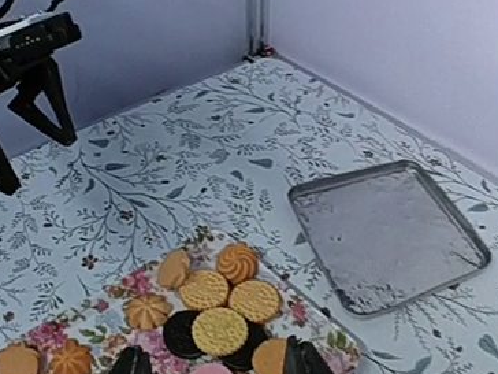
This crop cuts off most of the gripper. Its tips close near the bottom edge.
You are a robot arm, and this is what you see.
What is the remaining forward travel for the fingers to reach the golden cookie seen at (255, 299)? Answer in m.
roughly 0.238 m
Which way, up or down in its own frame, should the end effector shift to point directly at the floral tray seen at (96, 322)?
down
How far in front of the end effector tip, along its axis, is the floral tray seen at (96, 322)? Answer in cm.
roughly 22.4 cm
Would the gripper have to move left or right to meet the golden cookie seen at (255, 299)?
right
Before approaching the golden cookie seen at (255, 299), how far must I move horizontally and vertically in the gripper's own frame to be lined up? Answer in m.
0.039 m right and 0.231 m down
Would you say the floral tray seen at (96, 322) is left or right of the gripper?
left
